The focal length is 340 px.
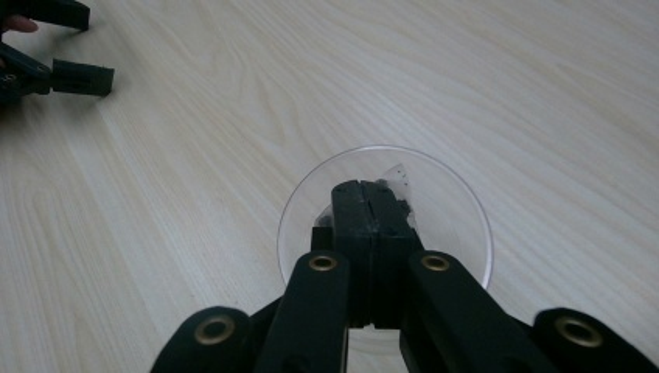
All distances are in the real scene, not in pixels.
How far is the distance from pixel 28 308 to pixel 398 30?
0.327m

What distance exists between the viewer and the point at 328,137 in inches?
9.44

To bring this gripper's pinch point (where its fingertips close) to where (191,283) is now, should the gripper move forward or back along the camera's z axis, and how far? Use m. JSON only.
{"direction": "forward", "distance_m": 0.096}

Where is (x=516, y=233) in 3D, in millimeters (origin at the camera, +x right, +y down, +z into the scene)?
(111, 28, 199)

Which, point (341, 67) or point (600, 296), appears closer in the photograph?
point (600, 296)

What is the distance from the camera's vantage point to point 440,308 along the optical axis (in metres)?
0.061

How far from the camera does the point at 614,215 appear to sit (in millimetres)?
198

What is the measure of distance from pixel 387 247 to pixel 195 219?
0.582 ft

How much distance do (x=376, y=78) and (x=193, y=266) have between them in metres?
0.186

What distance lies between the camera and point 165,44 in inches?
11.75

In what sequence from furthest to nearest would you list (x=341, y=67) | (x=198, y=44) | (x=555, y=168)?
(x=198, y=44) > (x=341, y=67) > (x=555, y=168)

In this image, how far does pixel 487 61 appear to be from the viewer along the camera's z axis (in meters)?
0.253

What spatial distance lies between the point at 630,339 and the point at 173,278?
25.5 centimetres

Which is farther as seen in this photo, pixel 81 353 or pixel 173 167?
pixel 173 167

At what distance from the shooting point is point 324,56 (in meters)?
0.272

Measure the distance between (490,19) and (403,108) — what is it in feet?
0.366

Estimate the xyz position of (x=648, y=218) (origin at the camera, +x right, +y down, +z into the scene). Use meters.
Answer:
(0.186, 0.019, 0.195)

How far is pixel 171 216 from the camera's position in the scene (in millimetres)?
228

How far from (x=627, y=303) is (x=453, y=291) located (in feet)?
0.592

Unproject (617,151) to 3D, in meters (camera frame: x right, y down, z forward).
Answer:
(0.184, -0.022, 0.213)

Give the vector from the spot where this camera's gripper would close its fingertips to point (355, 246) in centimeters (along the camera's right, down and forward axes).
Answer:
(-0.2, 0.8, -3.0)

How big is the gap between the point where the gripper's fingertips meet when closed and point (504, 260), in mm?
128

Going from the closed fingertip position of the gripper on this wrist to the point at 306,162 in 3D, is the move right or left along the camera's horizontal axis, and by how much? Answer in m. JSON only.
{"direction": "left", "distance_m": 0.024}

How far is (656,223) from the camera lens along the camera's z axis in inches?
7.61

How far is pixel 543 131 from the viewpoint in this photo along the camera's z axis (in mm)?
224

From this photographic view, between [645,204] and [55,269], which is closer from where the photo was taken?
[645,204]

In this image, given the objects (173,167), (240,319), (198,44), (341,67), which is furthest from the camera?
(198,44)
